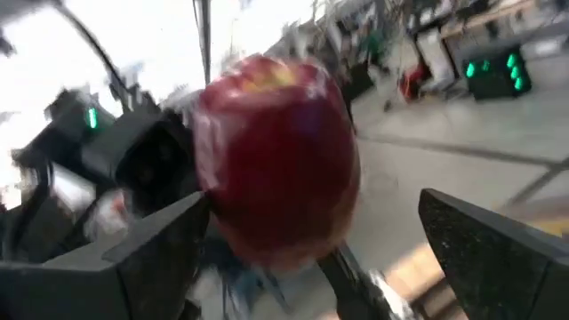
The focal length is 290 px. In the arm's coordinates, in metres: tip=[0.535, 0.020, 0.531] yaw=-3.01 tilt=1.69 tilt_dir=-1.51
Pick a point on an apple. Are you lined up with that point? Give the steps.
Apple: at (276, 160)
Spot straight below the gripper: (310, 209)
Offset right in the image: about 0.000 m
Offset up in the image: about -0.002 m
Image right, in the arm's axes = (cos(yaw), sin(yaw)) = (cos(-3.01), sin(-3.01)) = (-0.991, -0.131)
Image up, in the arm's axes = (-sin(yaw), cos(yaw)) = (0.131, -0.991)
Move = offset right * image right + offset up * image up = 0.000 * (-0.991, -0.131) + (-0.002) * (0.131, -0.991) = (0.000, 0.002) m
Target = tip + move = (0.535, 0.020) + (0.000, 0.002) = (0.535, 0.022) m
Distance to move = sqrt(0.000^2 + 0.002^2) = 0.002 m
Lined up (within 0.02 m)? 0.002 < 0.02, so yes
